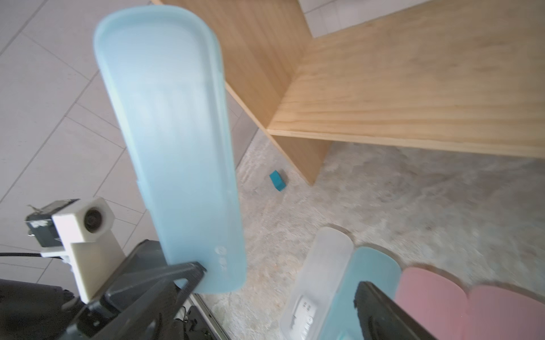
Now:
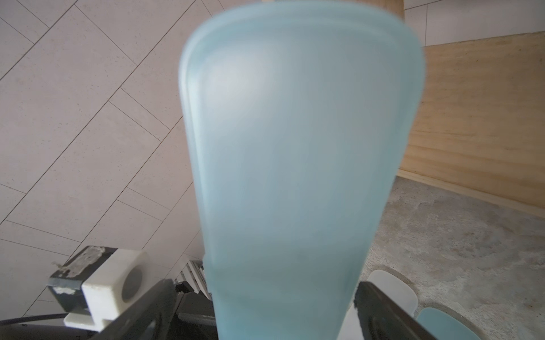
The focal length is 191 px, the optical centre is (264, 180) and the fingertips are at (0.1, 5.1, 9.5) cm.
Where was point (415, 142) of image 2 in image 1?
[314, 109]
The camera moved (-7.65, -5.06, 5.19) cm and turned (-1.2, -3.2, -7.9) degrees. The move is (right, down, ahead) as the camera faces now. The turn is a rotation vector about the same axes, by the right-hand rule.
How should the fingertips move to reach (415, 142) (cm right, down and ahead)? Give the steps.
Match in image 1: (314, 109)
Lens distortion: small
Without the rotation = (314, 109) rotated by (1.2, 3.2, 7.9) degrees = (336, 112)
Shift in x = 336 − 415 = -79 px
Pixels from centre = 336 − 264 = 72 px
Depth = (focal length × move right − pixels from centre × move ahead) ÷ shift = (191 × (-7.65) − 72 × 5.19) ÷ (-79) = (-1461.15 − 373.68) ÷ (-79) = -1834.83 ÷ (-79) = 23.2 cm
Right of the camera ≈ 18.4 cm
Down from the camera ≈ -4.3 cm
Offset = (right, down, depth) − fingertips = (18.4, -4.3, 23.2) − (0.1, 5.1, 9.5) = (18.3, -9.4, 13.7) cm
If I closed now, would that point be between the fingertips? no
